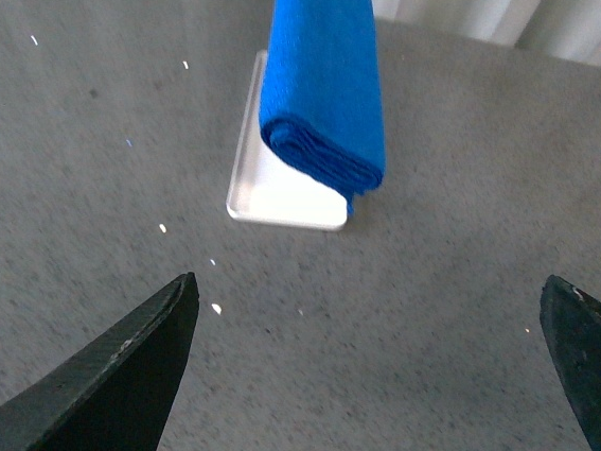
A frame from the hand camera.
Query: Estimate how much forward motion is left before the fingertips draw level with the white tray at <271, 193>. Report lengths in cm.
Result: About 27.2 cm.
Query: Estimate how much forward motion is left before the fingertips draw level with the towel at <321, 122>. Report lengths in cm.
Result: About 18.3 cm.
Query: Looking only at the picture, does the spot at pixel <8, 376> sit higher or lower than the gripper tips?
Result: Lower.
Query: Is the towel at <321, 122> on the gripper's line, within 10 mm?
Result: No.
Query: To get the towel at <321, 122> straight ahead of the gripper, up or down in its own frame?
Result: Down.
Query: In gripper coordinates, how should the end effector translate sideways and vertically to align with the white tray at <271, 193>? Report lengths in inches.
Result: Left: 2.4 in; down: 4.8 in.
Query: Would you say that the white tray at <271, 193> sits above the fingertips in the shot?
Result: Yes.
